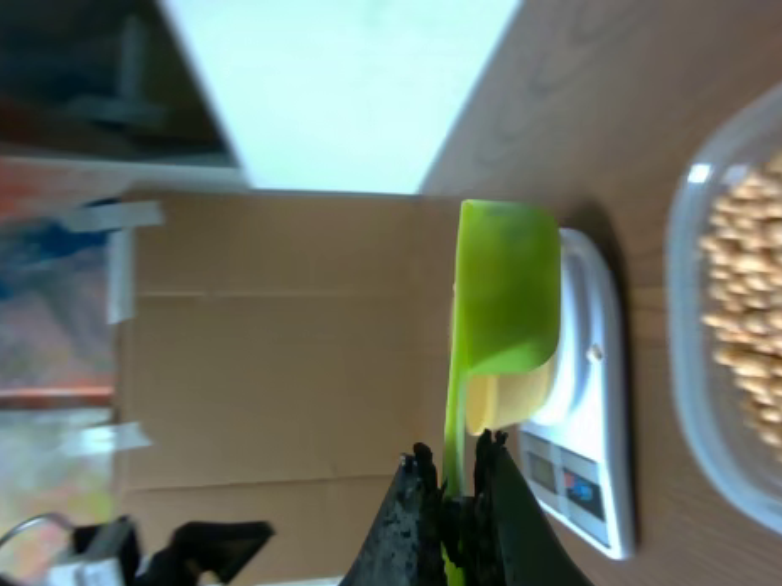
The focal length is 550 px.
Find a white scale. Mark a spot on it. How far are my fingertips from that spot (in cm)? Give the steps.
Where the fingertips would meet: pixel (439, 502), depth ≈ 9.5 cm
White scale: pixel (575, 465), depth ≈ 37.9 cm
Ahead = object depth − fingertip depth = 37.9 − 9.5 = 28.4 cm
Right of the fingertips ≈ 9.3 cm
Down from the fingertips ≈ 7.9 cm
Straight-line distance = √(ahead² + right² + down²) = √(28.4² + 9.3² + 7.9²) = 30.9 cm
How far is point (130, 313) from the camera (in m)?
1.094
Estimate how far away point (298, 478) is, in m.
1.120
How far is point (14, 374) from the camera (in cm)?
105.0
